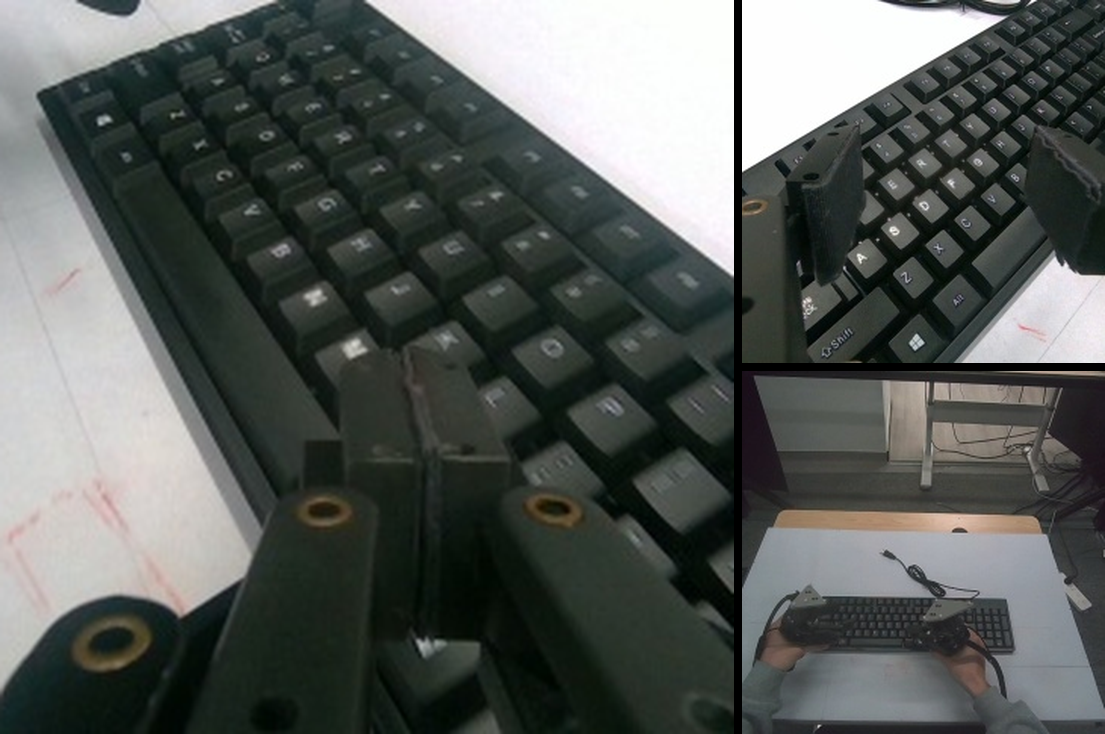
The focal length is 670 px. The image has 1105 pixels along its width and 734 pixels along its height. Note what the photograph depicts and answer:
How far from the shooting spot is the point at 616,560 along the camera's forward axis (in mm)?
64

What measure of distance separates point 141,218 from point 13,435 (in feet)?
0.23

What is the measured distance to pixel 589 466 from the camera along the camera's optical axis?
0.455 ft

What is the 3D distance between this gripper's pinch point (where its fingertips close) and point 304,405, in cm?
3.9

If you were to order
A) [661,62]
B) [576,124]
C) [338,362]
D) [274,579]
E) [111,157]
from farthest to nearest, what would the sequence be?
1. [661,62]
2. [576,124]
3. [111,157]
4. [338,362]
5. [274,579]

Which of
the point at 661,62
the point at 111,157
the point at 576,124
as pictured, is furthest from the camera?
the point at 661,62

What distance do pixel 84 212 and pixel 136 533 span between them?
0.382ft

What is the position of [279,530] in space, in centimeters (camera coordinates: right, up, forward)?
(-0.9, -1.7, 6.7)

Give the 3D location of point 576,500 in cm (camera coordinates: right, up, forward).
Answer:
(2.3, -1.5, 7.4)

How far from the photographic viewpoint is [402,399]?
0.294ft

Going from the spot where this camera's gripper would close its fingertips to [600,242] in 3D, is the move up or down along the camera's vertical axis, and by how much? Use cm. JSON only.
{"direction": "up", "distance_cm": 4.0}

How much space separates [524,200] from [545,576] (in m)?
0.15

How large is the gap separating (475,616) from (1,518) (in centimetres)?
12.2

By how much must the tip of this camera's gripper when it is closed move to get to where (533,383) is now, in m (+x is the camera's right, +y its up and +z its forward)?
(0.032, 0.005, 0.034)

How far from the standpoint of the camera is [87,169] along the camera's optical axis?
0.21 metres

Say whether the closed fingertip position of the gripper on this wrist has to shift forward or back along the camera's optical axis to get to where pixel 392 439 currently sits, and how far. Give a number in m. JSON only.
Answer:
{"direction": "back", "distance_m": 0.032}

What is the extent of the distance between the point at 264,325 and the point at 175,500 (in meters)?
0.05

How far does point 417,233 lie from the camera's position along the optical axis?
17.5 cm

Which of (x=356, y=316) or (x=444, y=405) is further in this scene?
(x=356, y=316)

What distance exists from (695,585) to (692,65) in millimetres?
210

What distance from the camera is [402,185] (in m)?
0.19

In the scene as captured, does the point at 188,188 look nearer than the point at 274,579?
No

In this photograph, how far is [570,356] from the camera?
14.9cm

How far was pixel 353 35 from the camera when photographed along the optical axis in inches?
9.28

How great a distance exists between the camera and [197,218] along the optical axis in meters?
0.19

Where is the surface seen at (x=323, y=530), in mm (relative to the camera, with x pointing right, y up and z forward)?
(-5, -17, 67)
